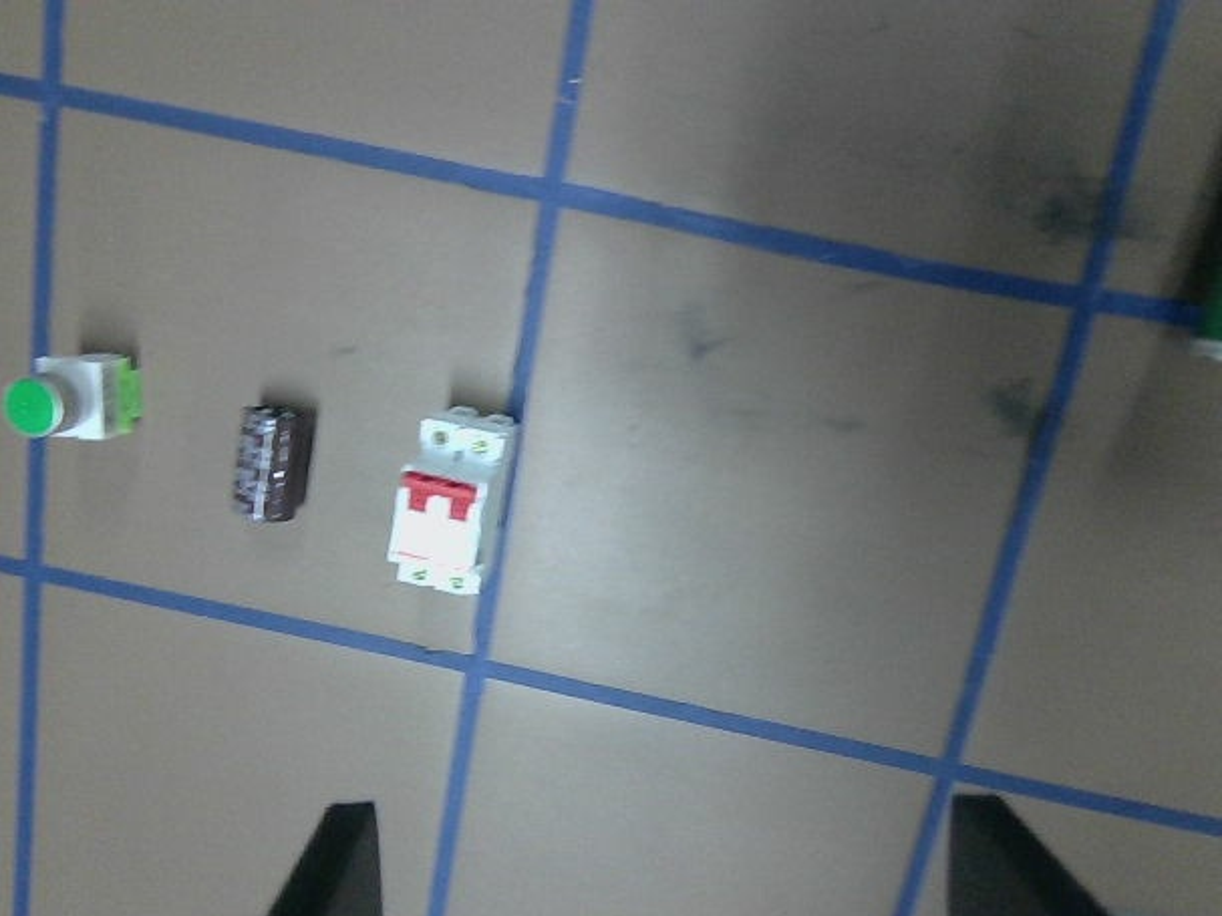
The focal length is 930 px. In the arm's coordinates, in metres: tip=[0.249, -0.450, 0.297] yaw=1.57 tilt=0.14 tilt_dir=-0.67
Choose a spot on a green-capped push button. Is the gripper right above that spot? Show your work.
Green-capped push button: pixel (35, 403)
Going straight down, the gripper lands at: (660, 473)
Error right in the image ≈ -0.284 m
Error up in the image ≈ 0.042 m
Image right, in the arm's axes = (cos(yaw), sin(yaw)) = (cos(1.57), sin(1.57)) = (0.001, 1.000)
Image up, in the arm's axes = (-sin(yaw), cos(yaw)) = (-1.000, 0.001)
Move = error right * image right + error up * image up = -0.284 * (0.001, 1.000) + 0.042 * (-1.000, 0.001) = (-0.042, -0.284) m
New position = tip + move = (0.249, -0.450) + (-0.042, -0.284) = (0.207, -0.734) m
Length of the move = sqrt((-0.042)^2 + (-0.284)^2) = 0.287 m
Lined up (within 0.02 m)? 0.287 >= 0.02, so no
